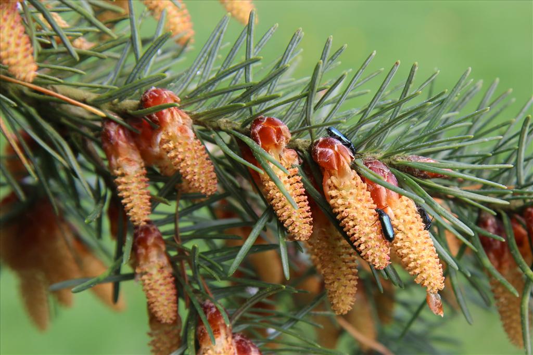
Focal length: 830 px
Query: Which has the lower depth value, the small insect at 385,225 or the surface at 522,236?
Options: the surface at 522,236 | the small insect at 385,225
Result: the small insect at 385,225
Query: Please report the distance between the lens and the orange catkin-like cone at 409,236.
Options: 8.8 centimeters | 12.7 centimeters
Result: 12.7 centimeters
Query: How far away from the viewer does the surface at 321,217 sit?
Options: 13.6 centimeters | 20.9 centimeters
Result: 13.6 centimeters
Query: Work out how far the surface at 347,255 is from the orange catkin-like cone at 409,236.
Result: 1.2 centimeters.
